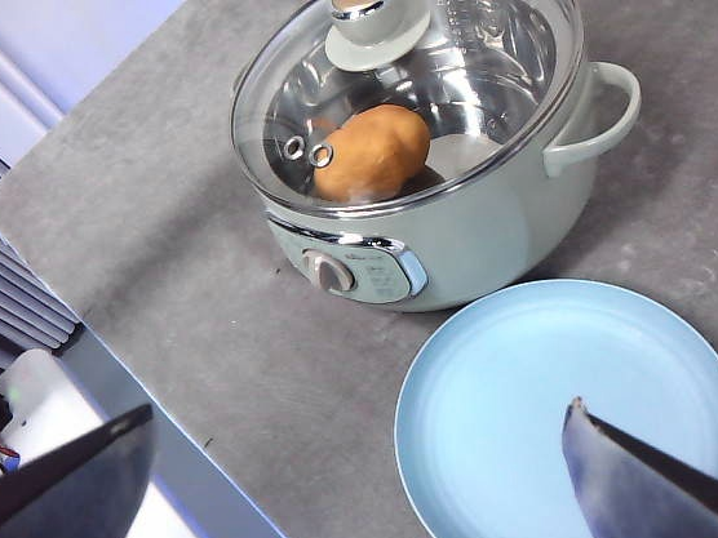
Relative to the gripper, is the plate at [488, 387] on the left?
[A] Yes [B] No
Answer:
B
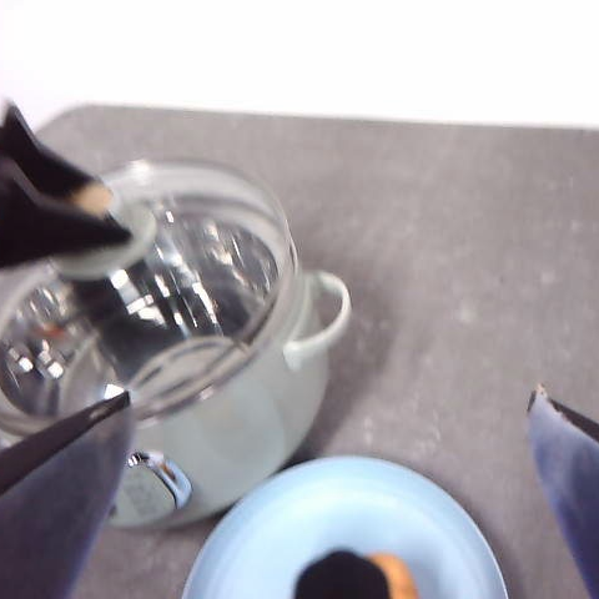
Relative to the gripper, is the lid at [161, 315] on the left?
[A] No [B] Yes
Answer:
B
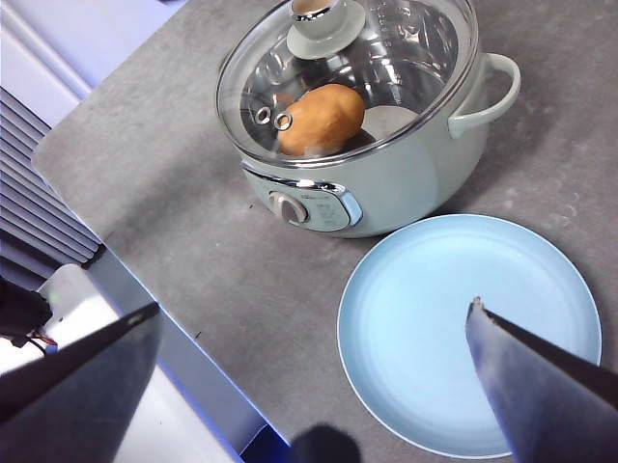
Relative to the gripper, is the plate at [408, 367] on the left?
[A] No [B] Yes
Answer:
A
